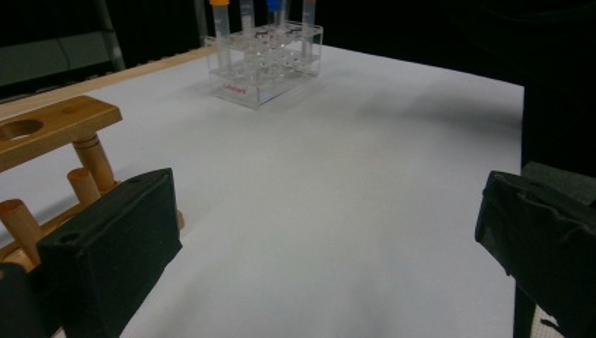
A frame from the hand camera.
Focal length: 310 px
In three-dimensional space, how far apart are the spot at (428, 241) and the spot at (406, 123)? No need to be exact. 19 centimeters
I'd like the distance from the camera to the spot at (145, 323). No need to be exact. 16 centimeters
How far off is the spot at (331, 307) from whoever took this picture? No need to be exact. 18 centimeters
